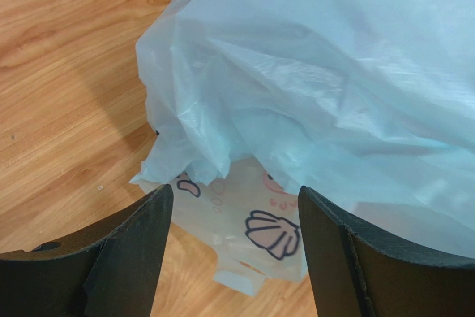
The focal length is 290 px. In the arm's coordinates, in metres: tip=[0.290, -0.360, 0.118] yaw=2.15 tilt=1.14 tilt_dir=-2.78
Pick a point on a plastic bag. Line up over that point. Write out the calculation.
Plastic bag: at (237, 212)
Where the gripper would land: (185, 205)
Error right in the picture ≈ 0.041 m
Error up in the picture ≈ -0.005 m
Picture right, in the arm's axes = (cos(yaw), sin(yaw)) = (cos(2.15), sin(2.15)) = (-0.547, 0.837)
Picture up, in the arm's axes = (-sin(yaw), cos(yaw)) = (-0.837, -0.547)
Move = error right × picture right + error up × picture up = 0.041 × (-0.547, 0.837) + (-0.005) × (-0.837, -0.547) = (-0.018, 0.037) m
Target = tip + move = (0.290, -0.360) + (-0.018, 0.037) = (0.272, -0.323) m
Distance to move = √((-0.018)² + 0.037²) = 0.041 m
Already lined up (within 0.02 m)? 0.041 ≥ 0.02, so no
